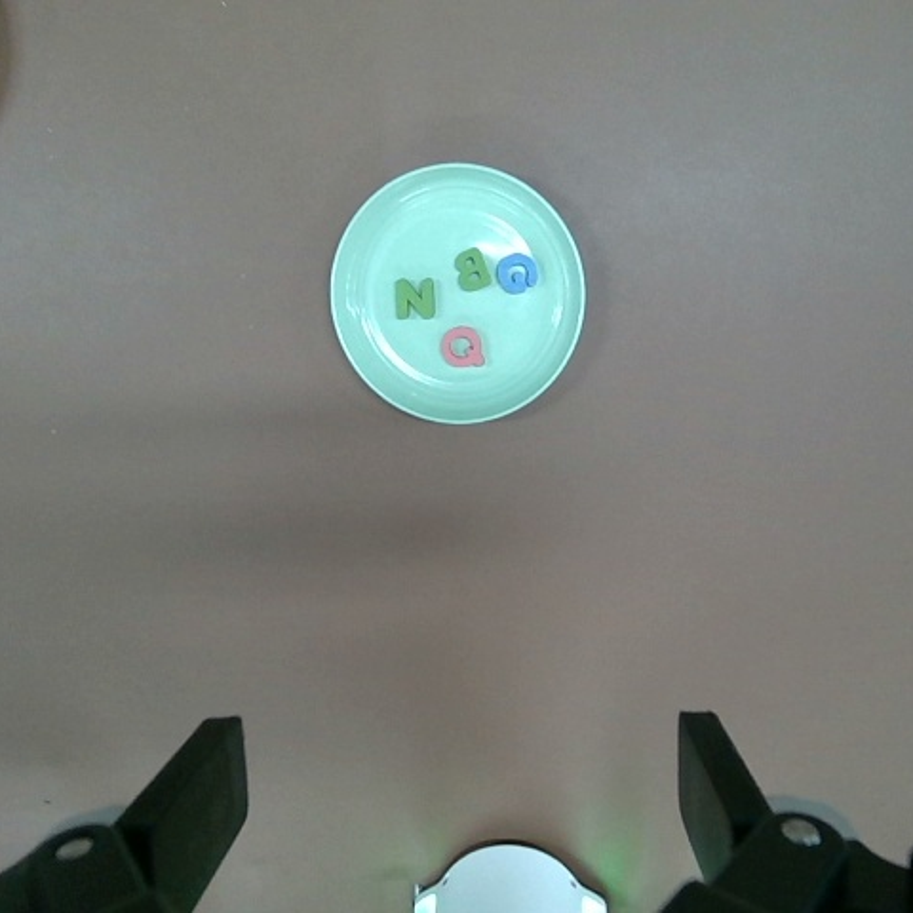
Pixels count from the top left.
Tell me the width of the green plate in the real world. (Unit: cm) 19.7
